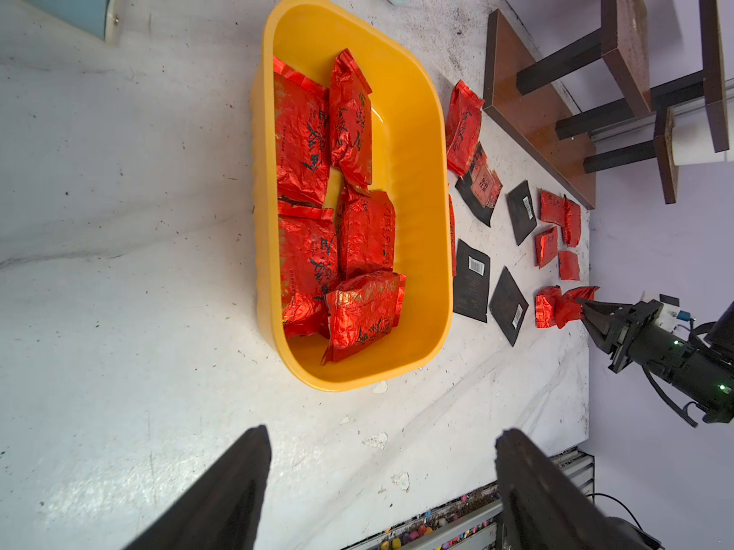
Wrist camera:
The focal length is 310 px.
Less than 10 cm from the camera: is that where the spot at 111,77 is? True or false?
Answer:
false
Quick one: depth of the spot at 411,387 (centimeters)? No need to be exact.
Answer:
33 cm
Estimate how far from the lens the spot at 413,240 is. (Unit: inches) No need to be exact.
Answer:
12 in
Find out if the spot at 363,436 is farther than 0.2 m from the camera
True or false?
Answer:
true
